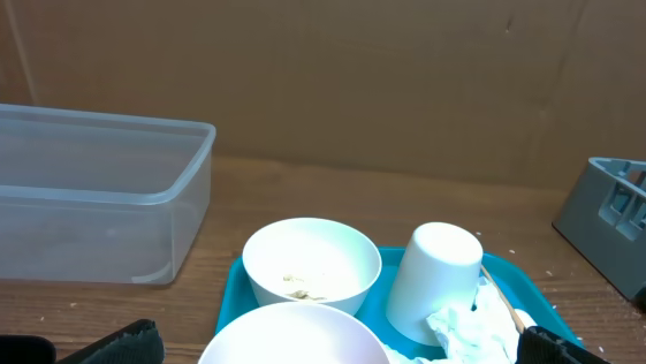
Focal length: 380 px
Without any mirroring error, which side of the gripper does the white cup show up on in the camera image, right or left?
Right

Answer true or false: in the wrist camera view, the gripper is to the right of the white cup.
False

